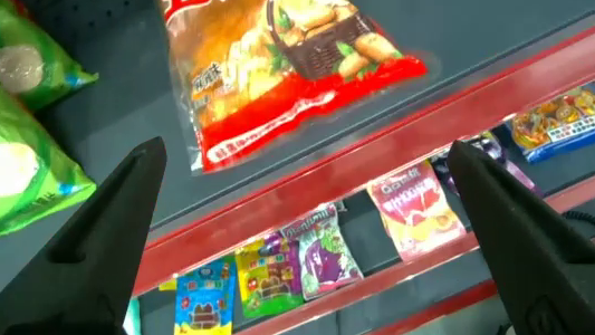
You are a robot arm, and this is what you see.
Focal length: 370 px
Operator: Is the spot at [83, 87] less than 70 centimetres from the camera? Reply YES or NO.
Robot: YES
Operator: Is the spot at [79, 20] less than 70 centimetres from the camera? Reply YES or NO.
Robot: YES
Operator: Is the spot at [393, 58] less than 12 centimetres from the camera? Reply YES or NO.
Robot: NO
